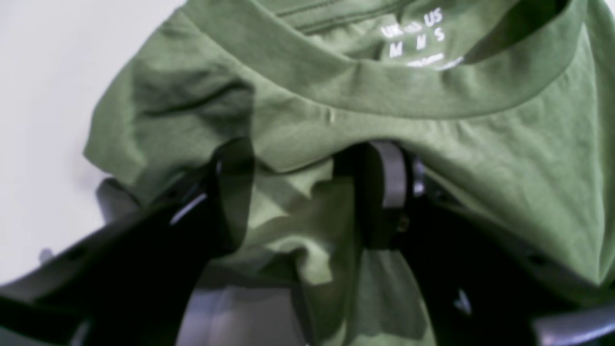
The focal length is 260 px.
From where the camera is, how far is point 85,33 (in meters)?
0.10

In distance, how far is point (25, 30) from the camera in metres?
0.10

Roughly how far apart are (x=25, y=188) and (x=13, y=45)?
5.4cm

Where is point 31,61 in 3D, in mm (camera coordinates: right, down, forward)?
(-107, -43, 96)

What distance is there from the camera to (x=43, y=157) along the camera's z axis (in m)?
0.10

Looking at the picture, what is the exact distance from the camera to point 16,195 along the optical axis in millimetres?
97

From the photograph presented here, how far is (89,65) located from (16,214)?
0.06 meters

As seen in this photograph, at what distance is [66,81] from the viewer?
99 millimetres

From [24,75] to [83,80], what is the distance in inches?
0.81

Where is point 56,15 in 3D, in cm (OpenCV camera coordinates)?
(-9.7, -6.1, 9.7)

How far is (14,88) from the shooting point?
9.5cm

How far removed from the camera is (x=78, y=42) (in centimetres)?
9.9

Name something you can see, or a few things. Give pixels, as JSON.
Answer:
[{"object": "white printed size label", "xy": [418, 38]}, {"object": "T-shirt", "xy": [336, 86]}, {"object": "collar", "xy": [384, 91]}]

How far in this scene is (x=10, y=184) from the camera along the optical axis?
0.10 meters
